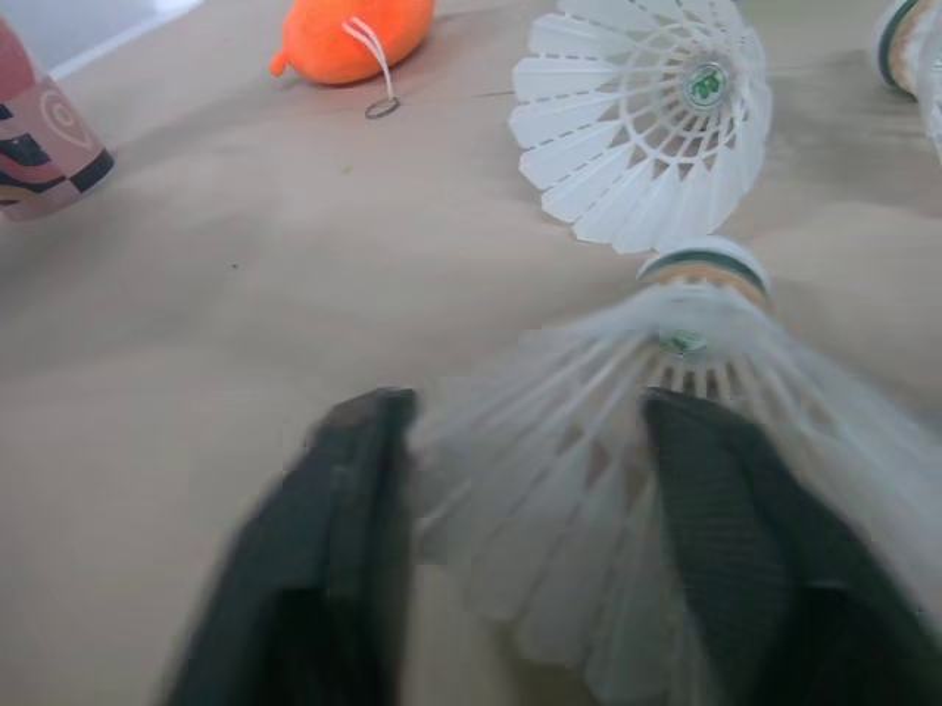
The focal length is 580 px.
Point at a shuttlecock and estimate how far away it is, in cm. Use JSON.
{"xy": [639, 124], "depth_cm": 16.7}
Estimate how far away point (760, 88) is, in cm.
15.2
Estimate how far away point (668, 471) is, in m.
0.088
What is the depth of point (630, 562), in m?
0.091
